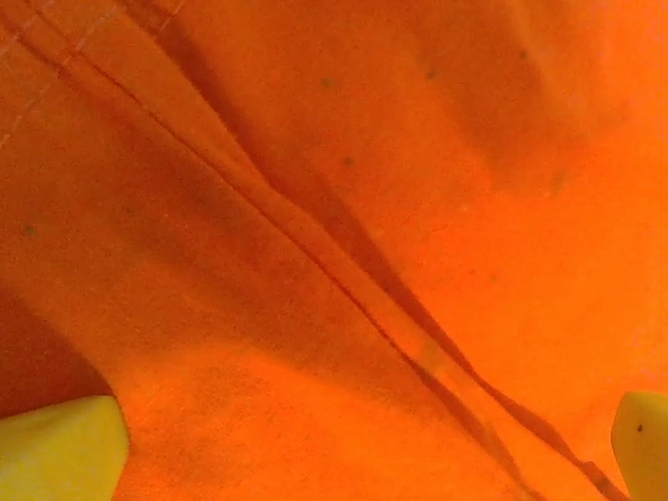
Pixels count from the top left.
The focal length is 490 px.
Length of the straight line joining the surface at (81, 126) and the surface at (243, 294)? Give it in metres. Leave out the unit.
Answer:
0.041
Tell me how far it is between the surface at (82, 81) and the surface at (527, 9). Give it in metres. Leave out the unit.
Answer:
0.095
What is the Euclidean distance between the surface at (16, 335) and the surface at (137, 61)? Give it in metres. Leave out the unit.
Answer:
0.050
